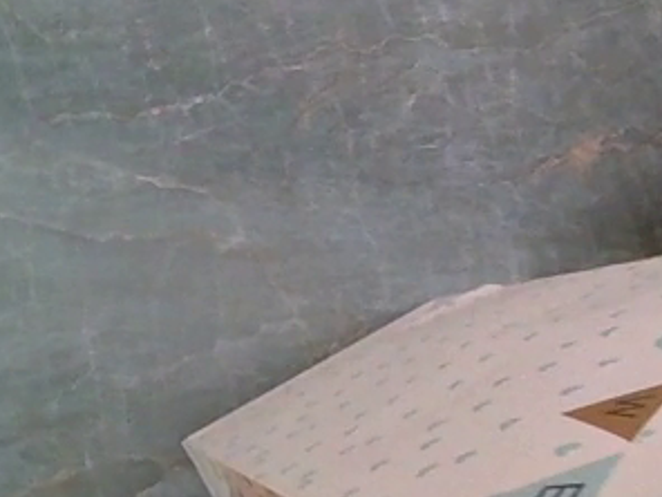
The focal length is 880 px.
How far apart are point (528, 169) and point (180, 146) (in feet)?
0.47

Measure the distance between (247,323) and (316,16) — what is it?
0.12 meters

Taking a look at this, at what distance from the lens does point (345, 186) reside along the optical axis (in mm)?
347

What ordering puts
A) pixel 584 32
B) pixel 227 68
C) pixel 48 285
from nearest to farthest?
pixel 48 285 → pixel 227 68 → pixel 584 32

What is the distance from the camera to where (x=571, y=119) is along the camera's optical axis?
381 mm

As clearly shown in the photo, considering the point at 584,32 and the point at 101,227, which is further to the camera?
the point at 584,32

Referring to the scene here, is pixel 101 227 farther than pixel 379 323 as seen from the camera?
No

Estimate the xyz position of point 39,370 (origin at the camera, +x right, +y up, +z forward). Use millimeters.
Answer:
(-96, -41, 308)

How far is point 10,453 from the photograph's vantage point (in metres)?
0.30

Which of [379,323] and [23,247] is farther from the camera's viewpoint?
[379,323]

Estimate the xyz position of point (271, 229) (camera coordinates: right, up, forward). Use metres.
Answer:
(-0.021, 0.007, 0.337)

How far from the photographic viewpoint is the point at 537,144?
0.37 m

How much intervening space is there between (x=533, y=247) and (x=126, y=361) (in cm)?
16.8

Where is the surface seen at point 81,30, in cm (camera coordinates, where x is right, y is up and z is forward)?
(-8.5, 7.5, 32.9)

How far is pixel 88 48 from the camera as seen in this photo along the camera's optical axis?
0.33 m

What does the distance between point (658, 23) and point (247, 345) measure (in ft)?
0.80

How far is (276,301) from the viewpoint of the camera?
333 mm

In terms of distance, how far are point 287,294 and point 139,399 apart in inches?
2.53

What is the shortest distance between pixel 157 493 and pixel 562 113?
227mm

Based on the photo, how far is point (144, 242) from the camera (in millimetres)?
323

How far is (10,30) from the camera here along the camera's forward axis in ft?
1.06

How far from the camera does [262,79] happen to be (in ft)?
1.13

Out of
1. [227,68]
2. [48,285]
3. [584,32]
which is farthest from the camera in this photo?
[584,32]
